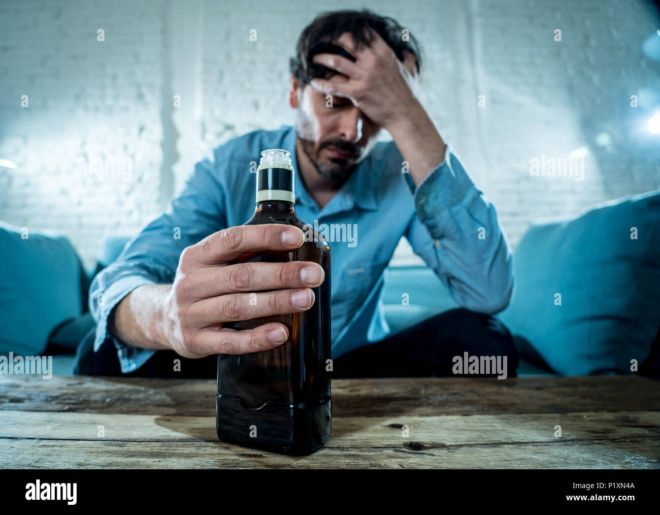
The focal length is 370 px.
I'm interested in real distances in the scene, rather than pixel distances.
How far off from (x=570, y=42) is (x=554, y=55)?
13 cm

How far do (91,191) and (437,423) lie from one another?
2.42 metres

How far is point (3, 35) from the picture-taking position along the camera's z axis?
228 centimetres

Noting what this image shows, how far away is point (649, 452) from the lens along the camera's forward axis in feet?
1.24

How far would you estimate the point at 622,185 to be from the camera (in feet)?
7.40

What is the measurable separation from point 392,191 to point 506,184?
1.45m

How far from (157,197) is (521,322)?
204 centimetres

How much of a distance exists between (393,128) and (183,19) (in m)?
2.06

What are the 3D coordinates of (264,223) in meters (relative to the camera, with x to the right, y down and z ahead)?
(-0.06, -0.03, 0.36)

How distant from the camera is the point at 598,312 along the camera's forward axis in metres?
1.05

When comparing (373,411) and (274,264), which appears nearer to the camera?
(274,264)

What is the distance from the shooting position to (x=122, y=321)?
651 millimetres

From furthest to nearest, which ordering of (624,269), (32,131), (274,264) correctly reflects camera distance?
(32,131), (624,269), (274,264)

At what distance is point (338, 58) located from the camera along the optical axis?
0.86 meters

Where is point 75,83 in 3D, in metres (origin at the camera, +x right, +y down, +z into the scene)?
(-1.53, -1.05, 2.24)

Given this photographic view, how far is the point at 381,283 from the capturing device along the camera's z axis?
1186mm

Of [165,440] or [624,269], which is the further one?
[624,269]

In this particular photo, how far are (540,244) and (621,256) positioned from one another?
1.09 ft

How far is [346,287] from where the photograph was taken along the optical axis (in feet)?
3.38

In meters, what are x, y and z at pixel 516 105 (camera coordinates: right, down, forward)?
(1.12, -0.91, 2.24)

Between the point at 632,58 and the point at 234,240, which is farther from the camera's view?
the point at 632,58

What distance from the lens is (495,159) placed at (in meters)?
2.23

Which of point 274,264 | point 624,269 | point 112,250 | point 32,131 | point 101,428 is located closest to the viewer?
point 274,264
